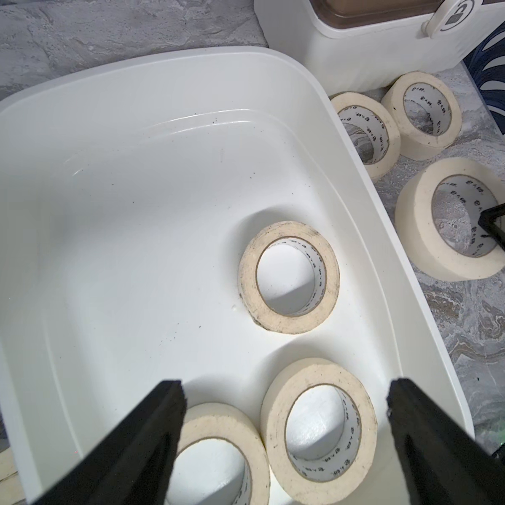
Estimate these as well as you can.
For the roll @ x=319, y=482 to get to the shallow white plastic tub @ x=125, y=173, it must be dragged across the image to the left.
The vertical direction in the image that takes the gripper toward the roll is down.
In image terms, the vertical direction the roll must move to reach the shallow white plastic tub @ x=125, y=173 is up.
